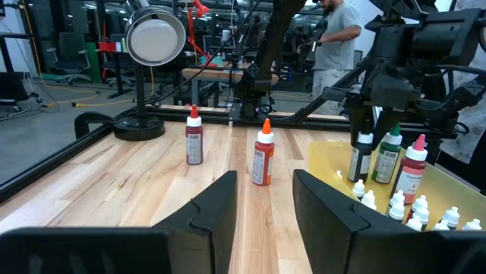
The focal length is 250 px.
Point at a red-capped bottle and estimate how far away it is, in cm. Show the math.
Location: (194, 128)
Opposite edges: (194, 105), (194, 164)
Size in the image = 164 − 105 = 59 px
Physical size ≈ 11.8 cm
Distance from the camera = focal length × physical size ÷ size in the image = 250 × 11.8 ÷ 59 = 50.0 cm
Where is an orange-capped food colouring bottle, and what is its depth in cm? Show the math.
Location: (263, 144)
Opposite edges: (260, 185), (267, 118)
Size in the image = √((267 − 260)² + (185 − 118)²) = 67 px
Physical size ≈ 12.0 cm
Distance from the camera = focal length × physical size ÷ size in the image = 250 × 12.0 ÷ 67 = 44.8 cm
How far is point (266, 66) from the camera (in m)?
0.67
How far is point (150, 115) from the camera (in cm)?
76.5
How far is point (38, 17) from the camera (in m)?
3.45
